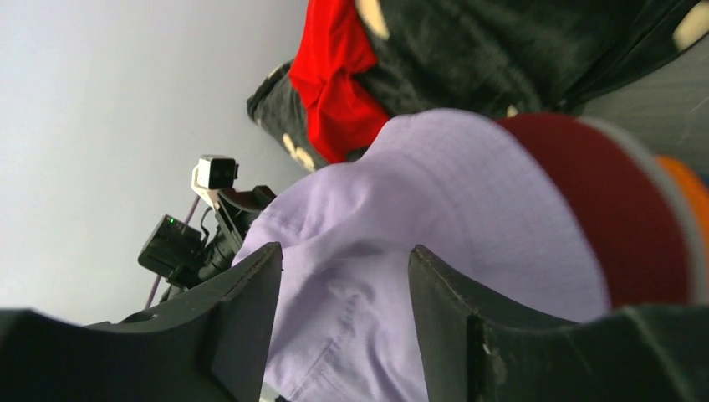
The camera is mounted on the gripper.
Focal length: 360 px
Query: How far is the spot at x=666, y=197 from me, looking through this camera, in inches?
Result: It's about 7.6 in away.
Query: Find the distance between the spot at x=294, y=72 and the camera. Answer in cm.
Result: 55.7 cm.
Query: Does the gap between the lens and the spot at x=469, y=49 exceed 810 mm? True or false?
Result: False
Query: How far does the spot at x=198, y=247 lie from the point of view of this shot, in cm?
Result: It's roughly 47.8 cm from the lens.
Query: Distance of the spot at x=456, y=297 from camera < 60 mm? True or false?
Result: False
